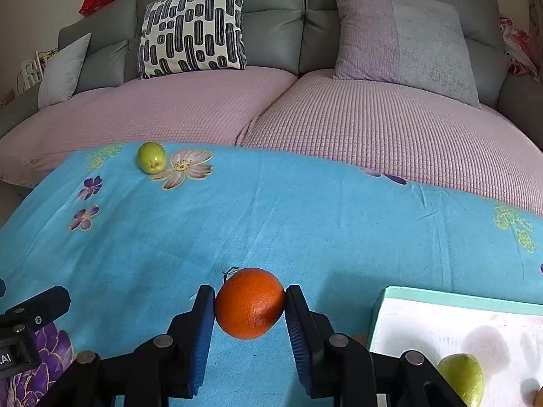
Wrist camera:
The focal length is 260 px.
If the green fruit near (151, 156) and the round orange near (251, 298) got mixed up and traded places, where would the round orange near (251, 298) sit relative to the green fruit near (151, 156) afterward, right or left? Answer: left
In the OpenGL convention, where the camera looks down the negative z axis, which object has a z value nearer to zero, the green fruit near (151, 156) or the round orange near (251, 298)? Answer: the round orange
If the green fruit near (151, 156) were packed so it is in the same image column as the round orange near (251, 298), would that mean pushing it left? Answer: no
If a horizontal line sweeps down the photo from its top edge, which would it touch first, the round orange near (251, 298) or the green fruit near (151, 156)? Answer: the green fruit
